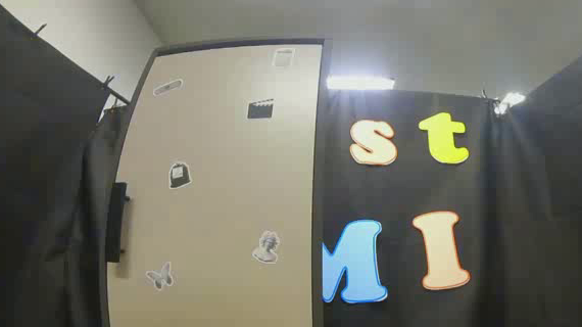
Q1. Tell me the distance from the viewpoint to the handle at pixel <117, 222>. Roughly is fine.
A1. ~0.49 m

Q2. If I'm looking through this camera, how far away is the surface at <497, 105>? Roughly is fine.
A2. ~1.22 m

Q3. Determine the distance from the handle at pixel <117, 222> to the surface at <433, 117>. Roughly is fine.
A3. ~1.24 m

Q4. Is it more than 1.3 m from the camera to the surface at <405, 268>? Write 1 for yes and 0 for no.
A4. 0

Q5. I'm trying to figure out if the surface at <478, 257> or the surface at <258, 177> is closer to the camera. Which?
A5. the surface at <258, 177>

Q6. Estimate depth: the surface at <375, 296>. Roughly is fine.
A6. ~1.01 m

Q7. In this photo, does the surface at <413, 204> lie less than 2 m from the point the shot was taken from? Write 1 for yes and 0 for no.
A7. 1

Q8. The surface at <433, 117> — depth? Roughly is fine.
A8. ~1.29 m

